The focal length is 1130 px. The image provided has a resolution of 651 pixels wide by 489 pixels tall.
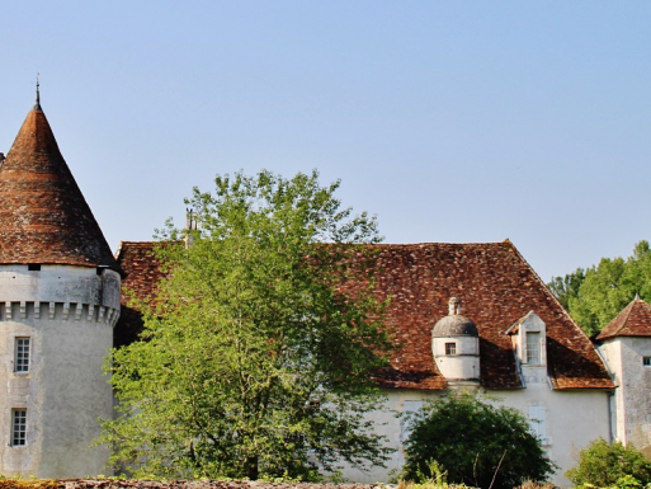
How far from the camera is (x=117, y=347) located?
104 feet

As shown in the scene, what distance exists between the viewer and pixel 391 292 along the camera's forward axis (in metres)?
34.8

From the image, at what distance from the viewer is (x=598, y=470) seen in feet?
98.6

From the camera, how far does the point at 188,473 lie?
26.0 metres

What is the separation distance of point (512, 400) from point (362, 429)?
538 cm

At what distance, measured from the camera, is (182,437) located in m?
25.5

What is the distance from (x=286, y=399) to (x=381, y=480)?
625cm

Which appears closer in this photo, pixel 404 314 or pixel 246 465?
pixel 246 465

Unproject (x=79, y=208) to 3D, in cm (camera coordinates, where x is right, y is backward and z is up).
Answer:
(-682, -3112, 98)

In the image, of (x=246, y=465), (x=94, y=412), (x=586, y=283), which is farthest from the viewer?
(x=586, y=283)

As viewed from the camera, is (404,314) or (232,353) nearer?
(232,353)

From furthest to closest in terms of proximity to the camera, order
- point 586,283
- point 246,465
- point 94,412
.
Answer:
point 586,283
point 94,412
point 246,465

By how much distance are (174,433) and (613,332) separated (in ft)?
45.8

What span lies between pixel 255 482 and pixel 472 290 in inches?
682

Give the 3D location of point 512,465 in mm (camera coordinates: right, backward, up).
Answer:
(4546, -27579, -5383)

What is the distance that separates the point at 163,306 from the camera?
90.5 feet

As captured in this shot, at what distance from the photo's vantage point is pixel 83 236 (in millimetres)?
30594

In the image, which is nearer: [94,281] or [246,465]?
[246,465]

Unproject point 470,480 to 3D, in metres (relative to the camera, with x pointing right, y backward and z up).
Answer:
(3.54, -27.68, -5.78)

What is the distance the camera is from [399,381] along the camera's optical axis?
31.7 meters

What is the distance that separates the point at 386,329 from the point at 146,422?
27.7ft

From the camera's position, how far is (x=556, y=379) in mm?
32230

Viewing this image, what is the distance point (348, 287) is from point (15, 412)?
35.8ft
